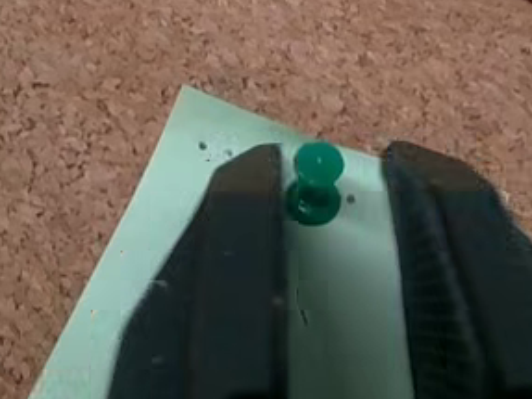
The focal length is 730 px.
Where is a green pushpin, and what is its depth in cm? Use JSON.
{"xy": [319, 179], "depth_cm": 9.9}
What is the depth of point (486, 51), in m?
0.126
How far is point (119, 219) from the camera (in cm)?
10.3
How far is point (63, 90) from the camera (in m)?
0.115
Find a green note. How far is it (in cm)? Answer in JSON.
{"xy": [351, 372], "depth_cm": 9.2}
